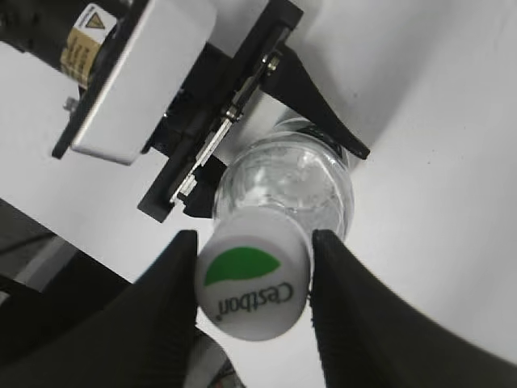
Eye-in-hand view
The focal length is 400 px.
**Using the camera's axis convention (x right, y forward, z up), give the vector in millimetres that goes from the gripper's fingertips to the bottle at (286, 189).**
(10, 19, 22)

